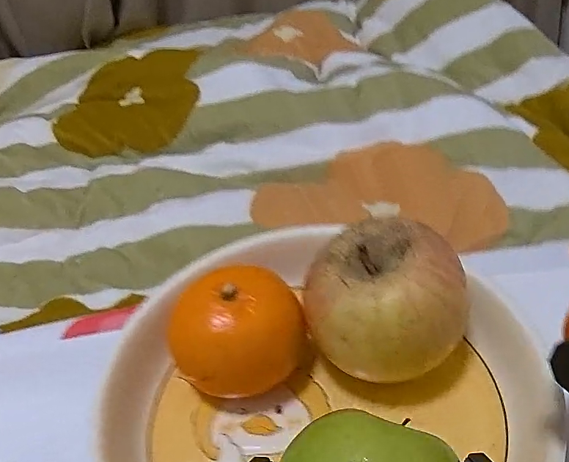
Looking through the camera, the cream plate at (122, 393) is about two hundred twenty-nine millimetres away.
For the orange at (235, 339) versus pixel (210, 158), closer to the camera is the orange at (235, 339).
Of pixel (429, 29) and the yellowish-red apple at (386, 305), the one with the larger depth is pixel (429, 29).
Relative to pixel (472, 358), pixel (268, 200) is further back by three hundred ninety-four millimetres.
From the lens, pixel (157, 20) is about one thousand one hundred fifty-five millimetres away.
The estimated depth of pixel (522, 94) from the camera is eight hundred seven millimetres.
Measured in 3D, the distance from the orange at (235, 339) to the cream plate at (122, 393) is sixty millimetres.
